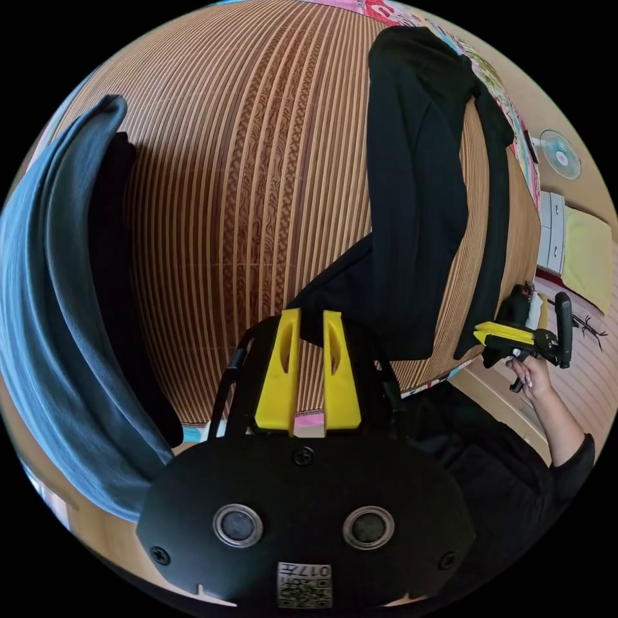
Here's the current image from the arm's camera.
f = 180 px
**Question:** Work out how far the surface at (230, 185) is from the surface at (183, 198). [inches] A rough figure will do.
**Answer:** 2in.

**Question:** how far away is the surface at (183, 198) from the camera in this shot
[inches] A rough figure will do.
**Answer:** 5in.

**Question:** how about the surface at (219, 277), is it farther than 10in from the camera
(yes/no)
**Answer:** No.

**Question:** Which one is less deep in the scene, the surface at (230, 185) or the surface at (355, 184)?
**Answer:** The surface at (230, 185).

